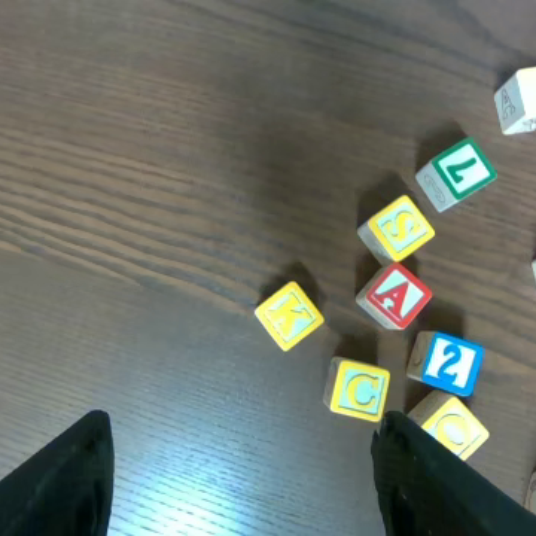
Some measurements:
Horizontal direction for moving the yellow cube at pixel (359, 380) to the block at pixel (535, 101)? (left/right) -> right
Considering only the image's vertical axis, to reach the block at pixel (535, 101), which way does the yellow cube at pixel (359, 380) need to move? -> up
